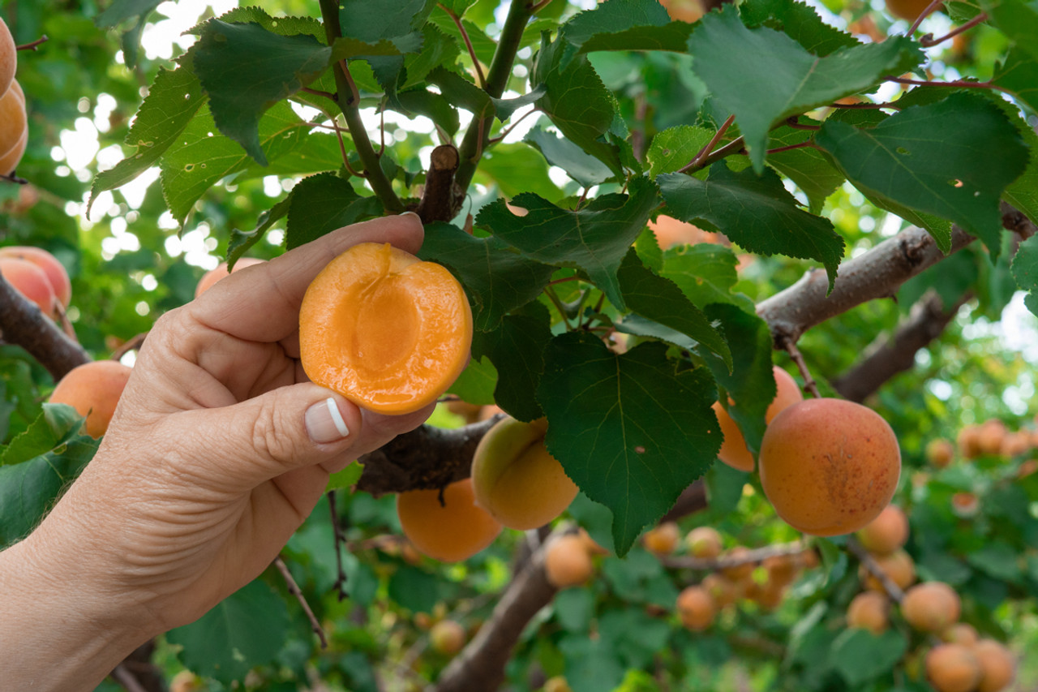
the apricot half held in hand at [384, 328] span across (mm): 49
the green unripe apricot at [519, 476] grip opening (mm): 43
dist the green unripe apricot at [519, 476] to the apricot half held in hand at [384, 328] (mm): 110
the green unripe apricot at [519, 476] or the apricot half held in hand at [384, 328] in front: apricot half held in hand
